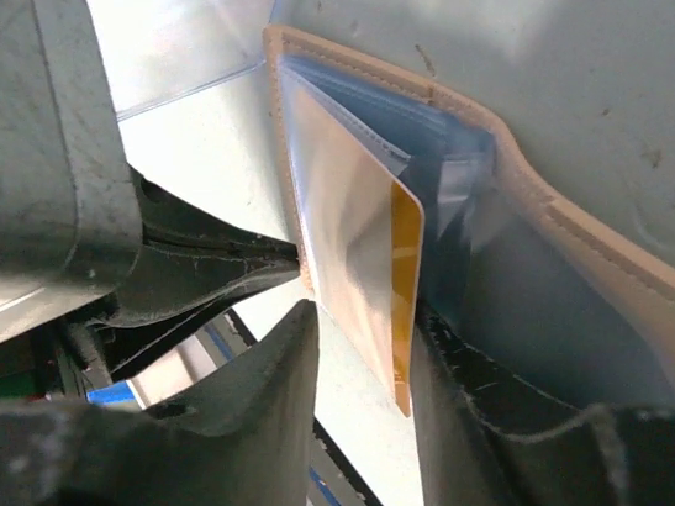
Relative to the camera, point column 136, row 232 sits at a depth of 59 mm.
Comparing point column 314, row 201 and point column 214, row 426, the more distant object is point column 314, row 201.
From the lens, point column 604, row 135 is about 84 mm away.
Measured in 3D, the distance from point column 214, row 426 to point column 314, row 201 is 94 mm.
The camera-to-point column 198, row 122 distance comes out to 235 mm.
